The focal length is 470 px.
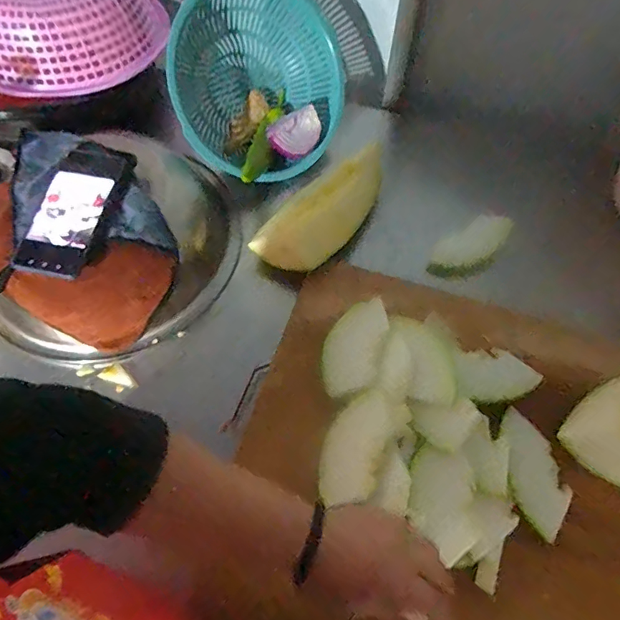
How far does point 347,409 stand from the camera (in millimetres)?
531

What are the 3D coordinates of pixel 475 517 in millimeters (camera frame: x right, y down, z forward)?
(163, 204, 465)

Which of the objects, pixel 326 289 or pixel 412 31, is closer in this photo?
pixel 326 289

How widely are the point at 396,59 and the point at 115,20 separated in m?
0.417

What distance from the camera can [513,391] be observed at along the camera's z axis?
0.535 metres

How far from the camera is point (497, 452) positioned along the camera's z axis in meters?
0.493

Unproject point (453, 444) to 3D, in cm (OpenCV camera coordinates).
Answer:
(15.0, 14.1, 49.4)

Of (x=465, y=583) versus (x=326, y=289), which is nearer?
(x=465, y=583)

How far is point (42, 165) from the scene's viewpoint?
1.962 feet

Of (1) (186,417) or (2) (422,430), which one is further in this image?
(1) (186,417)

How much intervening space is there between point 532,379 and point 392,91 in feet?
1.689

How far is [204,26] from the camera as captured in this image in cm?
66.2

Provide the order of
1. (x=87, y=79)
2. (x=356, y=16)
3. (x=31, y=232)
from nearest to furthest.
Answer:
(x=31, y=232) → (x=87, y=79) → (x=356, y=16)

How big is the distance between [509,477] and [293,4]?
69.0cm

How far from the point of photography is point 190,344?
618mm

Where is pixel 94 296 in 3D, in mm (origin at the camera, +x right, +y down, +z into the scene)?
(-257, -16, 560)

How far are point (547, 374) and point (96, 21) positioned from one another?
736 millimetres

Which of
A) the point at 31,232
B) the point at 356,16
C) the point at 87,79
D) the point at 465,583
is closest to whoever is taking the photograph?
the point at 465,583

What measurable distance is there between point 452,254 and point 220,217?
0.339m

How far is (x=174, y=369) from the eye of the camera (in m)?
0.605

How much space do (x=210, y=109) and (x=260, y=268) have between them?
0.295m

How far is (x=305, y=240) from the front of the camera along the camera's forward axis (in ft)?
2.013

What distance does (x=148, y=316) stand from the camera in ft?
1.948
